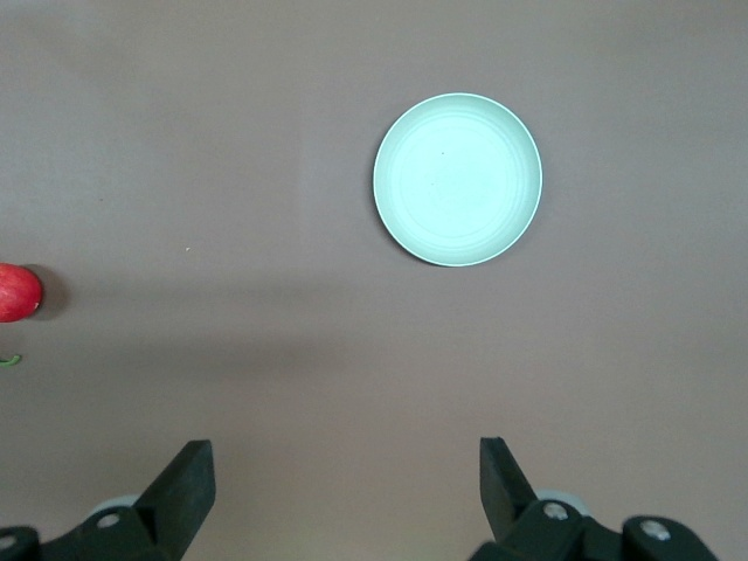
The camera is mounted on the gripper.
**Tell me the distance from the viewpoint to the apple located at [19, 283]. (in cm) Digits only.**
57.2

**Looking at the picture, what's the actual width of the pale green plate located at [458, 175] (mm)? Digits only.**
226

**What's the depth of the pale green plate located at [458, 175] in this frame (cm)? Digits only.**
61.8

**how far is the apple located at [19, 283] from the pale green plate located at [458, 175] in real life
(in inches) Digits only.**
23.2

